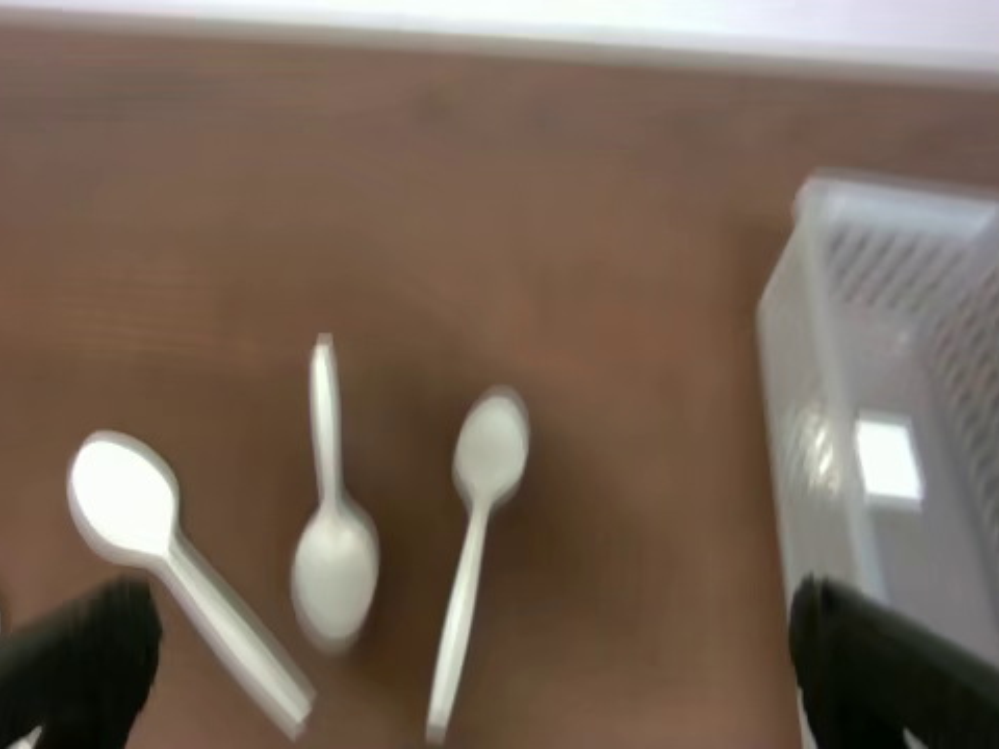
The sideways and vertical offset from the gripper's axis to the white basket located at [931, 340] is 276 mm to the right and 85 mm down.
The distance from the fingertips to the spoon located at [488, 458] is 259 mm.
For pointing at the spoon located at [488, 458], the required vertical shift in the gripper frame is down.
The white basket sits 399 mm from the camera.
